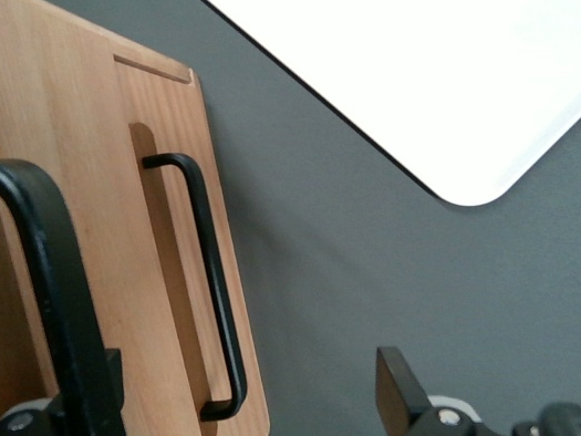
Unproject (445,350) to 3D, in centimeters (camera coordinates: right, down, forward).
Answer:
(13.0, 11.1, 36.6)

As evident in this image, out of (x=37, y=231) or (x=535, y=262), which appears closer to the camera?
(x=37, y=231)

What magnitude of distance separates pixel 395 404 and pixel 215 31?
1.098 feet

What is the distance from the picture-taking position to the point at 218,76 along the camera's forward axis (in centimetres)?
36.6

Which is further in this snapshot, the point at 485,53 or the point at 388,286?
the point at 388,286

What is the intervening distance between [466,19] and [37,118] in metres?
0.299

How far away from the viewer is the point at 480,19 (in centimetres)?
31.7

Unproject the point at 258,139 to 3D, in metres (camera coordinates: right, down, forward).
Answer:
(-0.028, -0.068, 0.368)

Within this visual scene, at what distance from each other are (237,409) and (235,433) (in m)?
0.070

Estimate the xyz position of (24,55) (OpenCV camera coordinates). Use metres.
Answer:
(-0.113, -0.069, 0.173)

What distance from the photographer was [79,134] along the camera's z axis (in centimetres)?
20.0

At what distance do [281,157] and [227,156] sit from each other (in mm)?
49

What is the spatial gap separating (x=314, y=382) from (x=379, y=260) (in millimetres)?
130

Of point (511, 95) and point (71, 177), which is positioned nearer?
point (71, 177)

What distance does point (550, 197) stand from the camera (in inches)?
13.01

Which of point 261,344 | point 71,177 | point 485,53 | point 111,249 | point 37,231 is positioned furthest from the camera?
point 261,344

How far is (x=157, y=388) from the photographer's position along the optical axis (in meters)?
0.226

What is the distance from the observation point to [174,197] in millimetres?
281

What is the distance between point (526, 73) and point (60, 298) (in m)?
0.339

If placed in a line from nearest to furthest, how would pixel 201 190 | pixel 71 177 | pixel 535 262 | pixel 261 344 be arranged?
pixel 71 177 → pixel 201 190 → pixel 535 262 → pixel 261 344

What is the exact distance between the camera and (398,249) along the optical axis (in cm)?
35.9

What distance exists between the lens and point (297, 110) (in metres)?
0.357

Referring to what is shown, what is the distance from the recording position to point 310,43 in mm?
342
